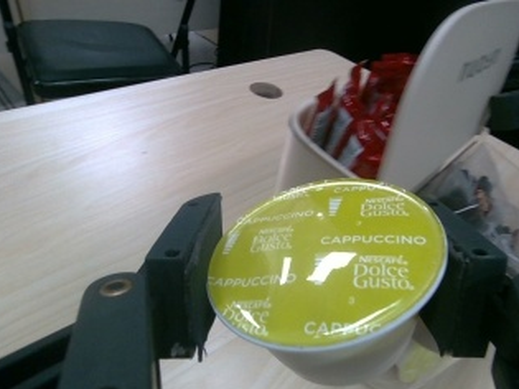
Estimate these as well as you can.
Input: How wide is the lid at (327,266) where the fingers would close on it (centimetres)? Return JSON.
Output: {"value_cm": 5.2}
